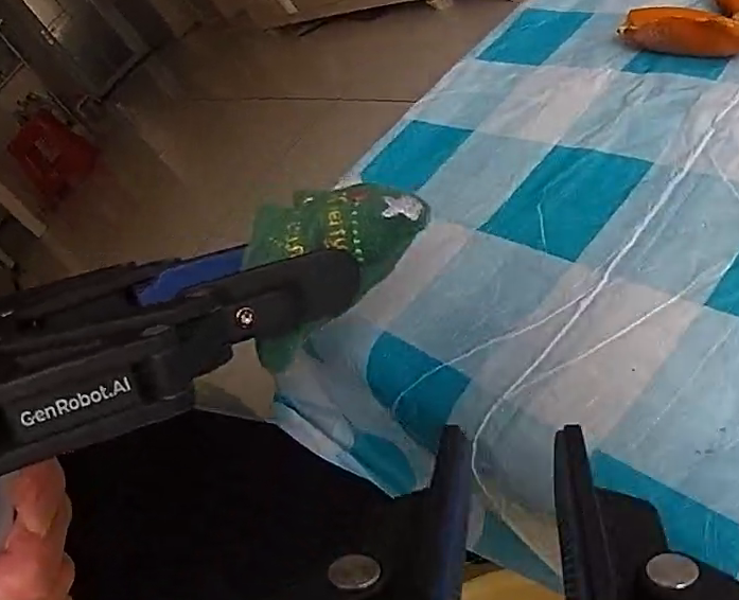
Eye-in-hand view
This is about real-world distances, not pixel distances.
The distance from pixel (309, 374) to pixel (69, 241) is 2.69 m.
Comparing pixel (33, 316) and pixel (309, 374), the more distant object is pixel (309, 374).
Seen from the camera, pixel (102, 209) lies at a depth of 2.64 m.
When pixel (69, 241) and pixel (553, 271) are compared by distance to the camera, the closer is pixel (553, 271).
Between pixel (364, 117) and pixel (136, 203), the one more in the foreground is pixel (364, 117).
